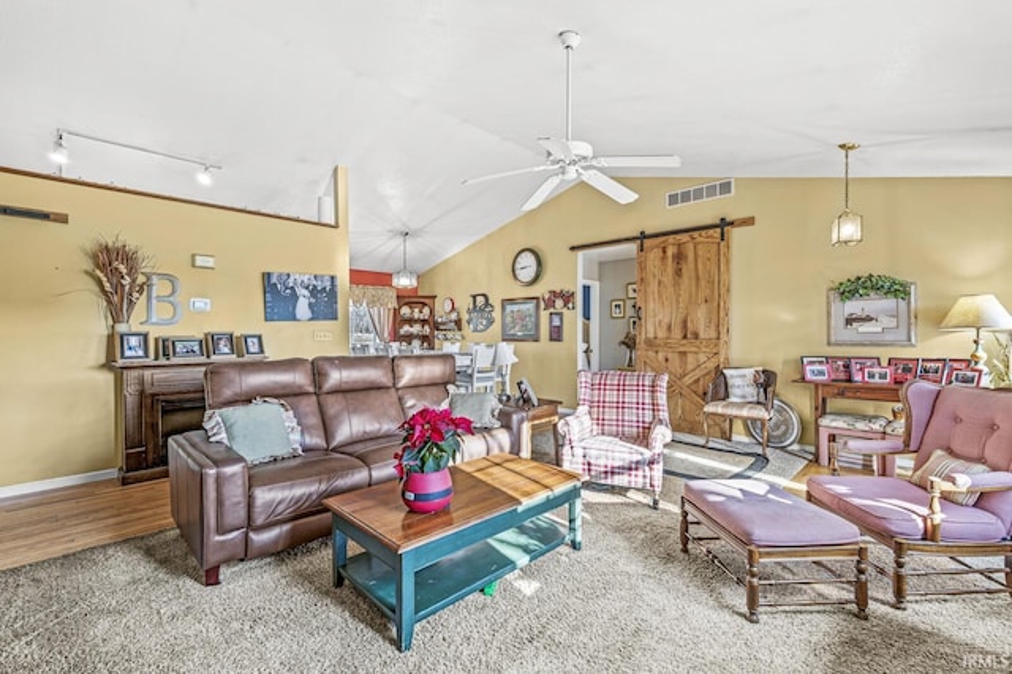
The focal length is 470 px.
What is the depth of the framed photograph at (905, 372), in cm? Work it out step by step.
Opposite edges: (888, 365), (918, 365)
True size ≈ 27.4 cm
Apparent size = 918 - 888 = 30 px
Depth = focal length · true size / apparent size = 470 · 27.4 / 30 = 429.3 cm
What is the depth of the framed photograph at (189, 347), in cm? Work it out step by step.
Opposite edges: (170, 347), (204, 347)
True size ≈ 30.6 cm
Apparent size = 204 - 170 = 34 px
Depth = focal length · true size / apparent size = 470 · 30.6 / 34 = 423.0 cm
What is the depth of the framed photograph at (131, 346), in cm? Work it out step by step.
Opposite edges: (117, 345), (149, 345)
True size ≈ 27.1 cm
Apparent size = 149 - 117 = 32 px
Depth = focal length · true size / apparent size = 470 · 27.1 / 32 = 398.0 cm
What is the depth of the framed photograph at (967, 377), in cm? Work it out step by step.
Opposite edges: (949, 376), (980, 378)
True size ≈ 25.6 cm
Apparent size = √((980 - 949)² + (378 - 376)²) = 31 px
Depth = focal length · true size / apparent size = 470 · 25.6 / 31 = 388.1 cm
